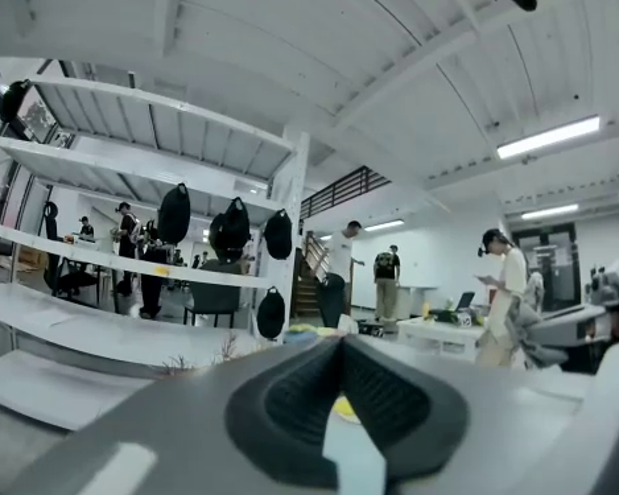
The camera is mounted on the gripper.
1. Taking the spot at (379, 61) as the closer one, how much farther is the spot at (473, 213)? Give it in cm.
196 cm
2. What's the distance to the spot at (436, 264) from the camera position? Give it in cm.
373 cm
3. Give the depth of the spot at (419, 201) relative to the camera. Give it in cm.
405 cm
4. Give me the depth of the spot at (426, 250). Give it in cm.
396 cm
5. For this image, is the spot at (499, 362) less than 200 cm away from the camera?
Yes
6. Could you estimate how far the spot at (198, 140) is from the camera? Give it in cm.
120 cm
